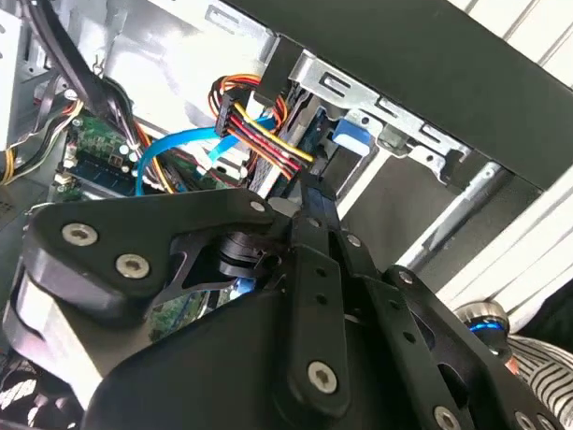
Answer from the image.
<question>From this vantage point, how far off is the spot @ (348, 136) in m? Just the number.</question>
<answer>0.147</answer>
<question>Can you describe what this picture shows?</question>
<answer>A black gripper with metal screws reaches over an open metal case containing green circuit boards, coloured wires and a blue cable.</answer>
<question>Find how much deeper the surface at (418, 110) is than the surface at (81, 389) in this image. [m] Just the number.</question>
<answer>0.063</answer>
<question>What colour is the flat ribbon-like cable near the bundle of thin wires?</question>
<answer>Blue</answer>
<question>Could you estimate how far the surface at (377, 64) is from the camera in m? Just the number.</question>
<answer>0.120</answer>
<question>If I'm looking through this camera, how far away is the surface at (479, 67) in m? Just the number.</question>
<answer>0.120</answer>
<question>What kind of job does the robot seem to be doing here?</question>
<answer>Working inside a computer</answer>
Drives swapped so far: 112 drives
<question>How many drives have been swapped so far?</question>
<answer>112 drives</answer>
